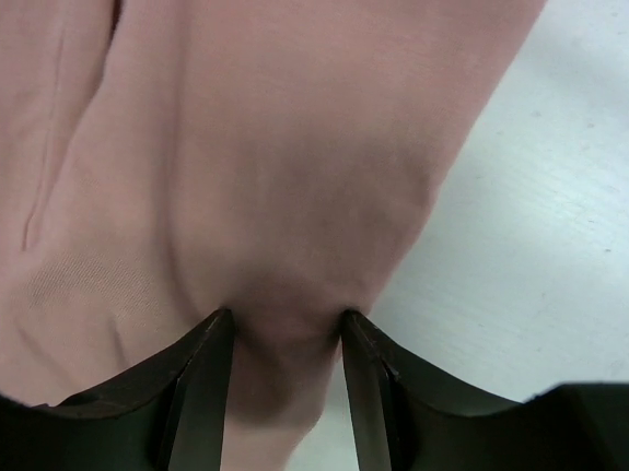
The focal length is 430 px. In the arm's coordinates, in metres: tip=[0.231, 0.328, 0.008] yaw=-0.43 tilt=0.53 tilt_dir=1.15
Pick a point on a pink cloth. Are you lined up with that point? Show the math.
Pink cloth: at (247, 155)
Going straight down, the gripper lands at: (286, 319)
Gap right in the image ≈ -0.011 m
Gap up in the image ≈ 0.055 m
Image right, in the arm's axes = (cos(yaw), sin(yaw)) = (cos(-0.43), sin(-0.43)) = (0.909, -0.417)
Image up, in the arm's axes = (-sin(yaw), cos(yaw)) = (0.417, 0.909)
Move = gap right × image right + gap up × image up = -0.011 × (0.909, -0.417) + 0.055 × (0.417, 0.909) = (0.013, 0.055) m
Target = tip + move = (0.231, 0.328) + (0.013, 0.055) = (0.244, 0.383) m
Distance to move = √(0.013² + 0.055²) = 0.057 m
Lined up (within 0.02 m)? 0.057 ≥ 0.02, so no
